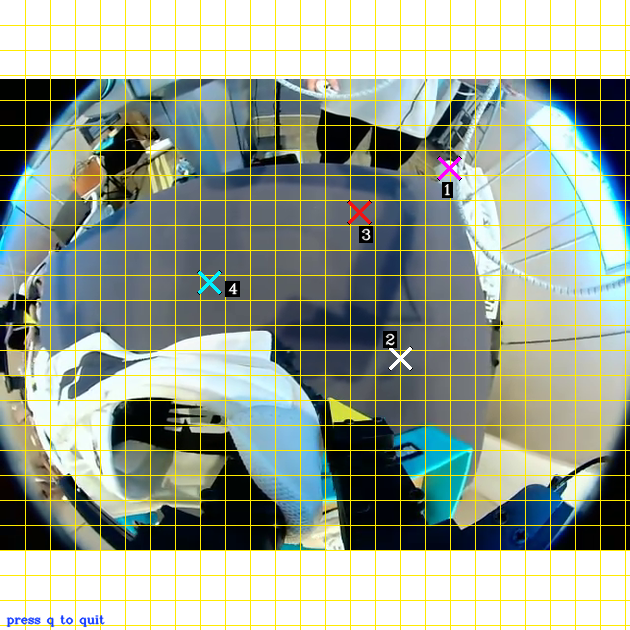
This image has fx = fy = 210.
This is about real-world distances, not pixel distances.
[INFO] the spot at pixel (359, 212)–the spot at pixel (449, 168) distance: 64.5 inches.
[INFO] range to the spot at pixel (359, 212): 16.0 inches.
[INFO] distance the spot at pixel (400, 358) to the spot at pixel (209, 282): 15.7 inches.
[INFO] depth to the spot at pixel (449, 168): 44.0 inches.
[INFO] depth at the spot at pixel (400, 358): 14.9 inches.
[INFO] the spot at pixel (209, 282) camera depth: 14.1 inches.
